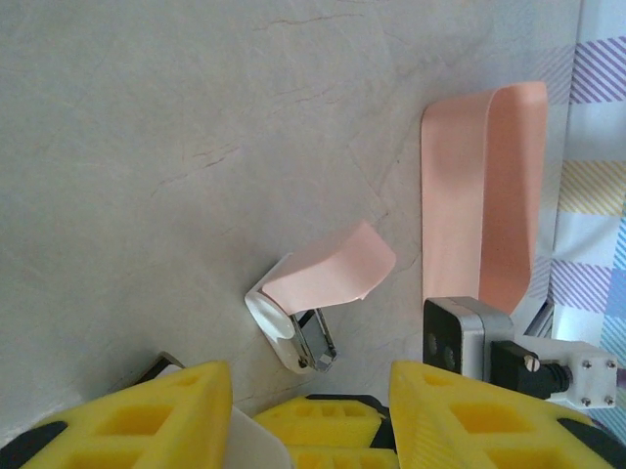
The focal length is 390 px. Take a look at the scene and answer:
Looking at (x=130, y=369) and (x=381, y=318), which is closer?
(x=130, y=369)

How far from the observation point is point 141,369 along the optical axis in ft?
0.446

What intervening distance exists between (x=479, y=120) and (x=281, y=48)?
0.405 feet

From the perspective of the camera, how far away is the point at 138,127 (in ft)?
0.402

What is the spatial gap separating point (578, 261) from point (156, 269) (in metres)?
0.740

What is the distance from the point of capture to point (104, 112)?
114 mm

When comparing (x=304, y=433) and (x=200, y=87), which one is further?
(x=304, y=433)

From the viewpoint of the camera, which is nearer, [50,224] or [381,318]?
[50,224]

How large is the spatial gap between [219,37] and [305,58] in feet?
0.146

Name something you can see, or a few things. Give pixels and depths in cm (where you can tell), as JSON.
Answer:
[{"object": "beige marbled table", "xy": [148, 147], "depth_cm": 12.6}, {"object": "orange plastic tray", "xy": [489, 195]}]

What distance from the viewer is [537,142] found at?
1.015 ft

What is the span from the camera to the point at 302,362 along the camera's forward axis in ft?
0.601

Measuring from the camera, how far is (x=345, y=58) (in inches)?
7.41

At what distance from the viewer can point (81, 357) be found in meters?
0.121

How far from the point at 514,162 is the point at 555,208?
0.341 m

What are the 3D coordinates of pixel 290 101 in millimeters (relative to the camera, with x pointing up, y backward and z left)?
(59, -167, 8)

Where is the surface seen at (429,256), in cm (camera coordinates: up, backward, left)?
(-1.5, -27.3, -8.7)

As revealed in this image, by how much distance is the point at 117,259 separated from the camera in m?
0.124
